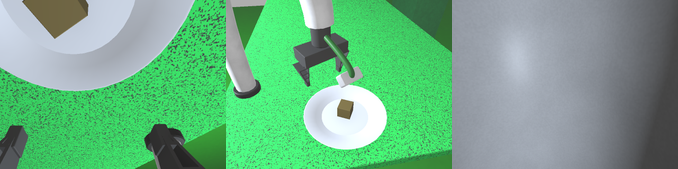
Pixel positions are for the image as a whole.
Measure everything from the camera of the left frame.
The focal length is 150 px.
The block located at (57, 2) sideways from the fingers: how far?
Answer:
Left: 2.5 cm.
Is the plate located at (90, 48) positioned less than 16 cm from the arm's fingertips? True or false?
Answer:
True.
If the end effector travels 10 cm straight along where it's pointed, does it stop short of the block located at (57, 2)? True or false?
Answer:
False.
